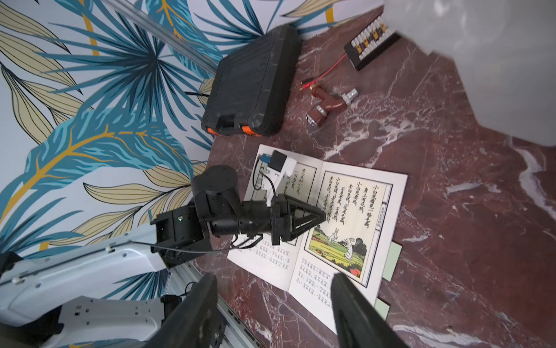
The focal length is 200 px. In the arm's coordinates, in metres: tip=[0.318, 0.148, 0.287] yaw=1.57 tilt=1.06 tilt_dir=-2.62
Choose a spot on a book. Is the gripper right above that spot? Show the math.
Book: at (358, 195)
Spot straight below the gripper: (399, 267)
Offset right in the picture ~ -0.042 m
Offset up in the picture ~ 0.110 m
Picture right, in the arm's axes = (cos(yaw), sin(yaw)) = (cos(1.57), sin(1.57)) = (0.001, 1.000)
Picture up, in the arm's axes = (-sin(yaw), cos(yaw)) = (-1.000, 0.001)
Move = offset right * picture right + offset up * picture up = -0.042 * (0.001, 1.000) + 0.110 * (-1.000, 0.001) = (-0.110, -0.042) m
New position = tip + move = (0.318, 0.148) + (-0.110, -0.042) = (0.208, 0.106) m
Distance to move = sqrt((-0.110)**2 + (-0.042)**2) = 0.118 m
Lined up (within 0.02 m)? 0.118 >= 0.02, so no
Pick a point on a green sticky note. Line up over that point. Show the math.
Green sticky note: at (394, 250)
Spot straight below the gripper: (399, 267)
Offset right in the picture ~ -0.002 m
Offset up in the picture ~ 0.022 m
Picture right, in the arm's axes = (cos(yaw), sin(yaw)) = (cos(1.57), sin(1.57)) = (0.001, 1.000)
Picture up, in the arm's axes = (-sin(yaw), cos(yaw)) = (-1.000, 0.001)
Move = offset right * picture right + offset up * picture up = -0.002 * (0.001, 1.000) + 0.022 * (-1.000, 0.001) = (-0.022, -0.002) m
New position = tip + move = (0.318, 0.148) + (-0.022, -0.002) = (0.296, 0.146) m
Distance to move = sqrt((-0.022)**2 + (-0.002)**2) = 0.022 m
Lined up already (within 0.02 m)? 0.022 >= 0.02, so no
